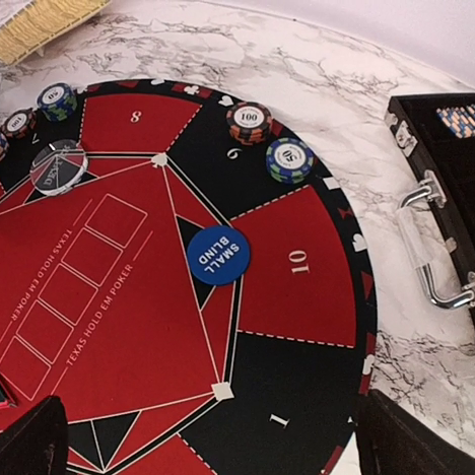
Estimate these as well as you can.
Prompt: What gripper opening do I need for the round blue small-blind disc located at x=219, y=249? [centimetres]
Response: Around 5 cm

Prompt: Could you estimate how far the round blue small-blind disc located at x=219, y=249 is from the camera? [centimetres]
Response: Around 27 cm

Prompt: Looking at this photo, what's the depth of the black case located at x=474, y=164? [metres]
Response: Around 0.27 m

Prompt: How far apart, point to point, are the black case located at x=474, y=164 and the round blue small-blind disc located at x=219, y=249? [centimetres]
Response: Around 26 cm

